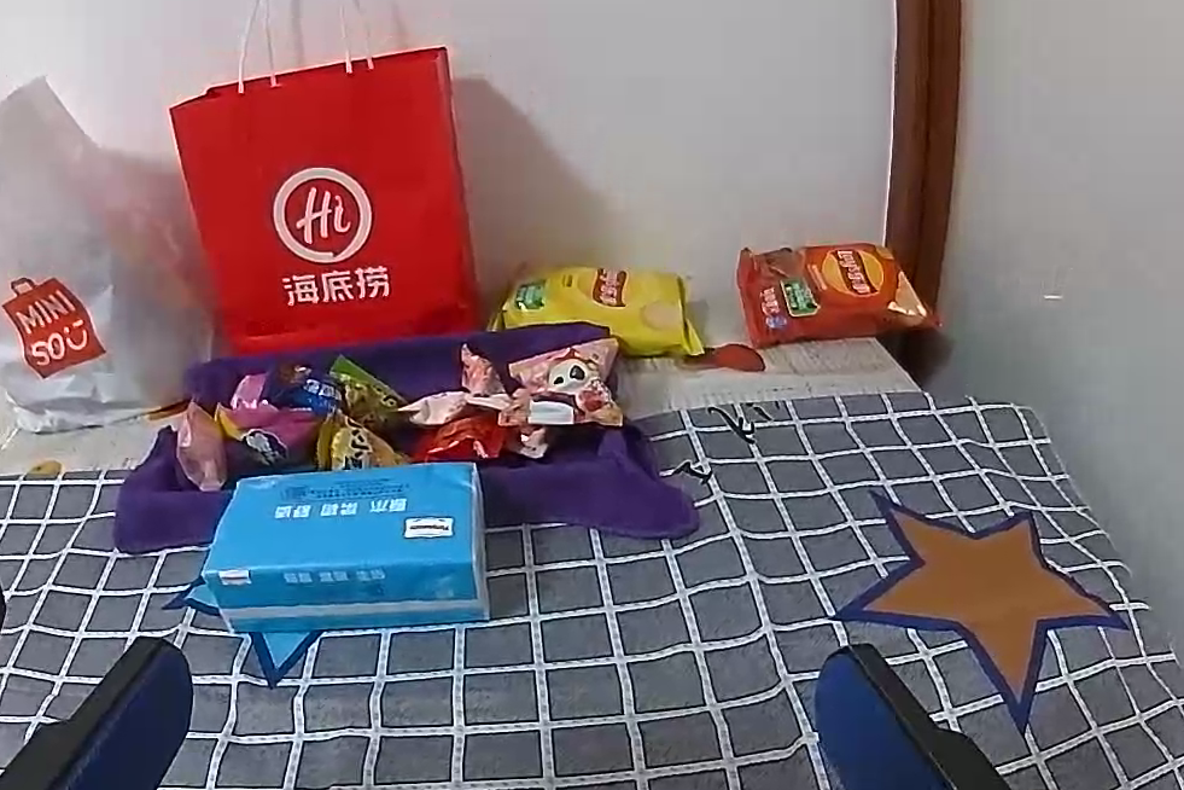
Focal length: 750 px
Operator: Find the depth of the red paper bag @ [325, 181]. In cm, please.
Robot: 57 cm or so.
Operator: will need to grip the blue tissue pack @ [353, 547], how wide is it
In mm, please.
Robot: Close to 93 mm.
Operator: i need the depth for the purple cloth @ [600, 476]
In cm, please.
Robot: Around 46 cm.
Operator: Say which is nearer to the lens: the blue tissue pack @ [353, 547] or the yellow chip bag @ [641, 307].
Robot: Going with the blue tissue pack.
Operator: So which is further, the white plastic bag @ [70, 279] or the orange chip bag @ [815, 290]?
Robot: It's the orange chip bag.
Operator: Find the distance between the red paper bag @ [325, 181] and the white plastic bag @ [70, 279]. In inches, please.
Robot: My estimate is 9 in.
